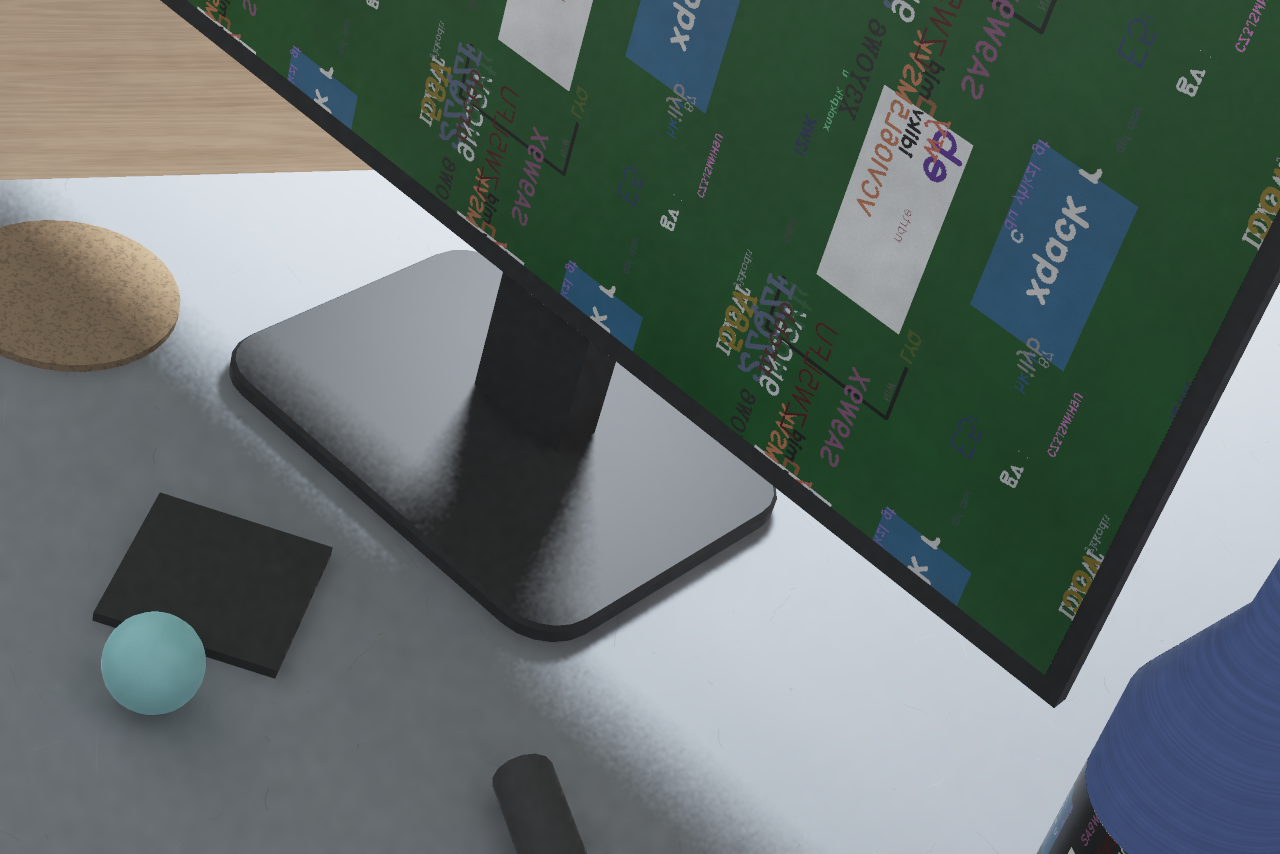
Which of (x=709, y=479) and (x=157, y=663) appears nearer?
(x=157, y=663)

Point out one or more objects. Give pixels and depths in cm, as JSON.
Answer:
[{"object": "monitor", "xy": [788, 281], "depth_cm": 96.3}, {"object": "ball", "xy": [153, 663], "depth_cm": 92.8}]

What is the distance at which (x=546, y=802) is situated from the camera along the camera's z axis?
93.5 centimetres

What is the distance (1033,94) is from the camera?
2.799 ft

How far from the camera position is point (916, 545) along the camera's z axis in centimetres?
96.9

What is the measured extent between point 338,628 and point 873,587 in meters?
0.25

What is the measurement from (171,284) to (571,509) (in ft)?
0.73

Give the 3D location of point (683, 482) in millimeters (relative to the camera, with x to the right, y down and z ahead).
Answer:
(20, 25, 1117)

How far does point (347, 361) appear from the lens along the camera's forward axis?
1.12 meters

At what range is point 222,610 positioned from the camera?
997 mm

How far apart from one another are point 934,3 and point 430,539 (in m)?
0.33

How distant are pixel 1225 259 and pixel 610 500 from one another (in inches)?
13.95

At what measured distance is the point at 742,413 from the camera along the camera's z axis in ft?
3.31

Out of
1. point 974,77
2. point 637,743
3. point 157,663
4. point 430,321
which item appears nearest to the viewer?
point 974,77

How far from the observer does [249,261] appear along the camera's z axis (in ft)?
3.87

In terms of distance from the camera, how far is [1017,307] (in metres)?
0.89

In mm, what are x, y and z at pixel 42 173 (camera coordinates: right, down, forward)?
(-542, -230, 2223)

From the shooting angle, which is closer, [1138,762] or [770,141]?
[1138,762]
